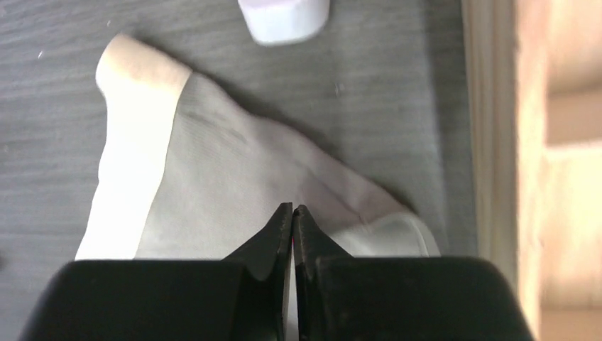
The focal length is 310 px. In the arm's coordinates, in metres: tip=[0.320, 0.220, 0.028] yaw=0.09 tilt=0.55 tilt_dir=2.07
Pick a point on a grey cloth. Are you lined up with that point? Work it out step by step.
Grey cloth: at (235, 185)
Going straight down, the gripper lands at: (296, 200)
Gap right in the picture ≈ -0.034 m
Gap up in the picture ≈ 0.006 m
Picture right, in the arm's axes = (cos(yaw), sin(yaw)) = (cos(0.09), sin(0.09)) = (0.996, 0.090)
Picture up, in the arm's axes = (-sin(yaw), cos(yaw)) = (-0.090, 0.996)
Move = gap right × picture right + gap up × picture up = -0.034 × (0.996, 0.090) + 0.006 × (-0.090, 0.996) = (-0.034, 0.003) m
Target = tip + move = (0.320, 0.220) + (-0.034, 0.003) = (0.286, 0.223) m
Length of the move = √((-0.034)² + 0.003²) = 0.034 m
Lined up (within 0.02 m)? 0.034 ≥ 0.02, so no
